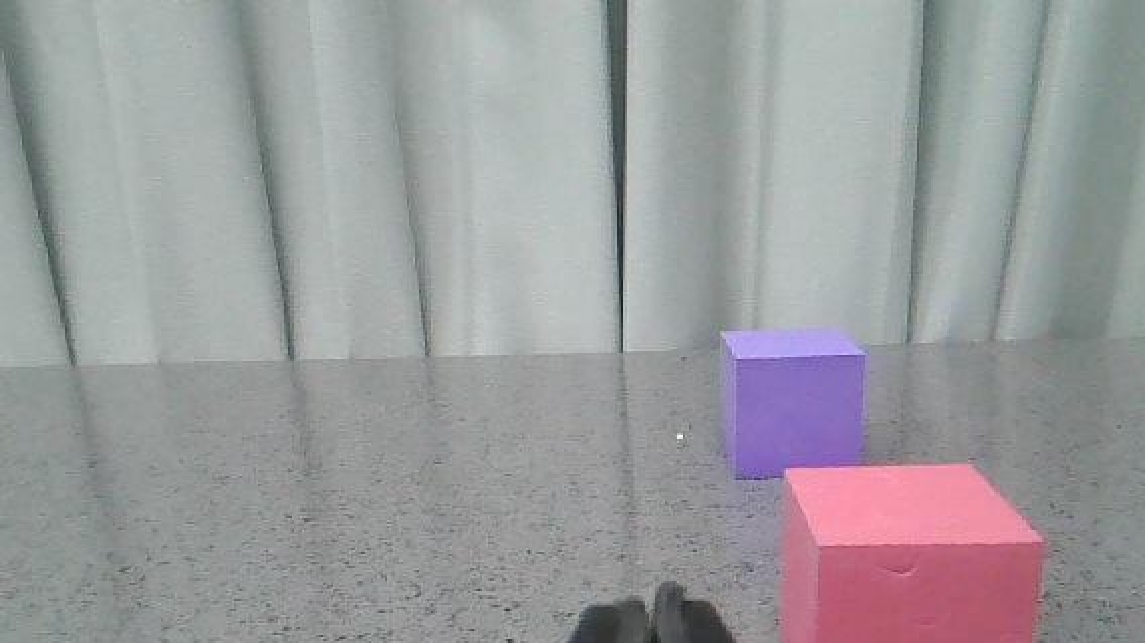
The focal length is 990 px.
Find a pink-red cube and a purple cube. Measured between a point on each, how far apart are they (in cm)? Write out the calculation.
Pink-red cube: pixel (912, 563), depth ≈ 25.6 cm
Purple cube: pixel (791, 381), depth ≈ 45.5 cm
Gap in the image plane ≈ 5.8 cm
Depth gap = 45.5 - 25.6 = 19.9 cm
Straight-line distance = sqrt(gap in the image plane^2 + depth gap^2) = sqrt(5.8^2 + 19.9^2) = 20.7 cm
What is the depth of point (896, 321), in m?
0.717
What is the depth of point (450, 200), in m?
0.696
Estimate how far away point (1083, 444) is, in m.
0.506
